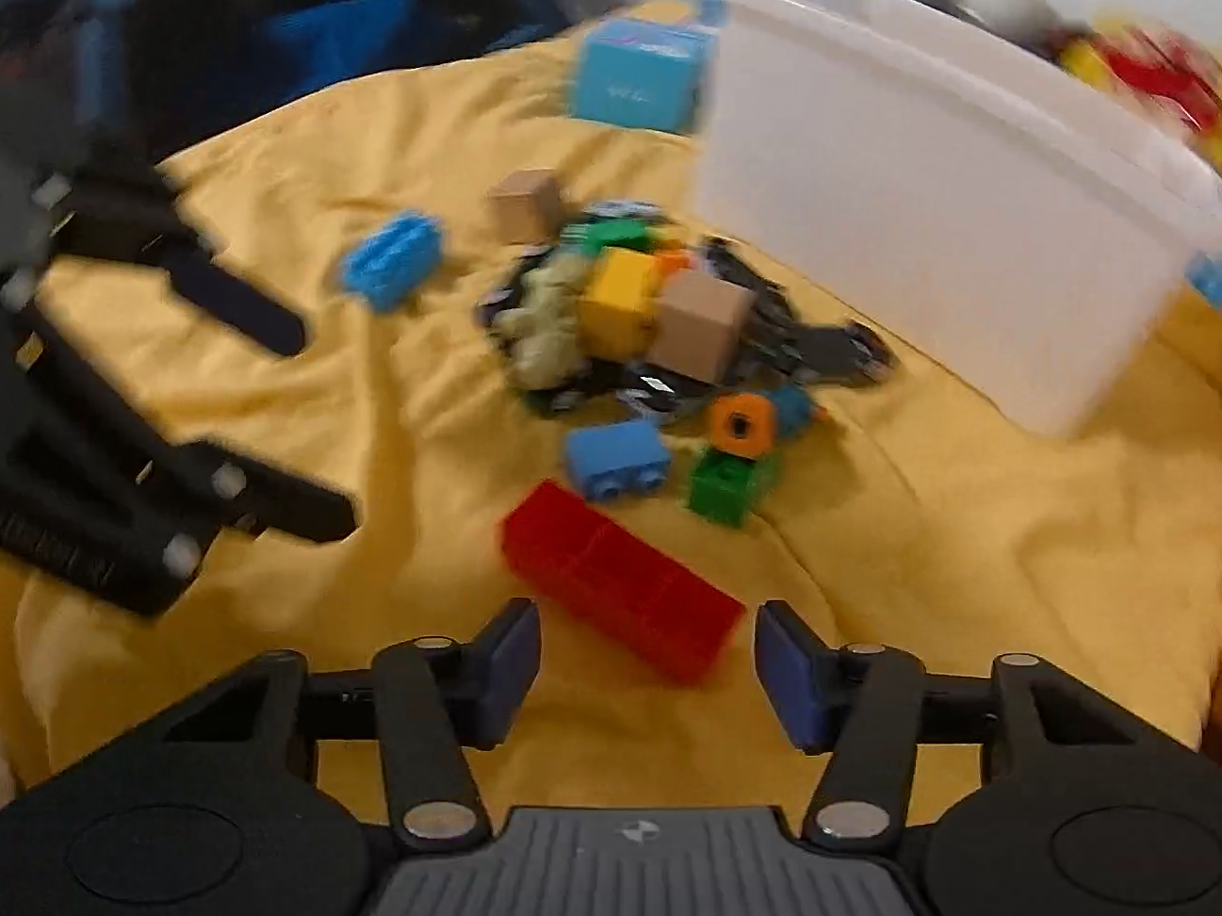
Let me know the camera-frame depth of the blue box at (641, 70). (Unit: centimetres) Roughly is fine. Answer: It's roughly 41 centimetres from the lens.
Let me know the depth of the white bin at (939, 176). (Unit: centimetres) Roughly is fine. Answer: It's roughly 26 centimetres from the lens.
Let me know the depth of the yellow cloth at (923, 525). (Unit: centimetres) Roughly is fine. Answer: It's roughly 25 centimetres from the lens.
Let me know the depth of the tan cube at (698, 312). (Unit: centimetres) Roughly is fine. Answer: It's roughly 25 centimetres from the lens.
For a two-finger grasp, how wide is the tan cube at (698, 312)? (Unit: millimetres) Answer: It measures about 32 millimetres.
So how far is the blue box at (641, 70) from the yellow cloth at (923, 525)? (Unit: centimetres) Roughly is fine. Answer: Around 34 centimetres, point to point.
